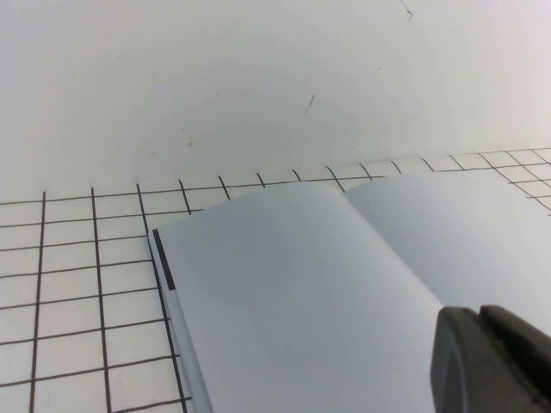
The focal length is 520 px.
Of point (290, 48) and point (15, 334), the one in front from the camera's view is point (15, 334).
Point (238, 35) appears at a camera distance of 0.52 m.
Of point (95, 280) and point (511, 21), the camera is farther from point (511, 21).
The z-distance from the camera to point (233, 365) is 0.37 m.
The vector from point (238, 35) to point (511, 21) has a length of 0.33 m.
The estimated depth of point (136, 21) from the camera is 0.48 m.
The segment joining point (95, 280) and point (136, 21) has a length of 0.24 m.
